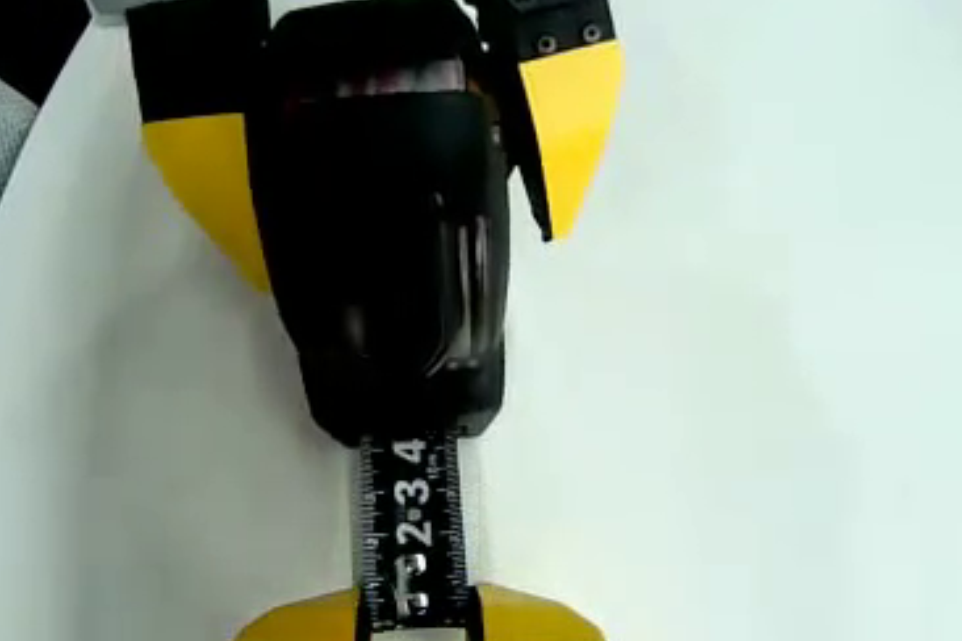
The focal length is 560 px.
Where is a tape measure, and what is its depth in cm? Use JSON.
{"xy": [411, 547], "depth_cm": 11.9}
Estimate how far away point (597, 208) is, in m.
0.168
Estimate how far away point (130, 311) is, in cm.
16.1
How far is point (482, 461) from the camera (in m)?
0.137
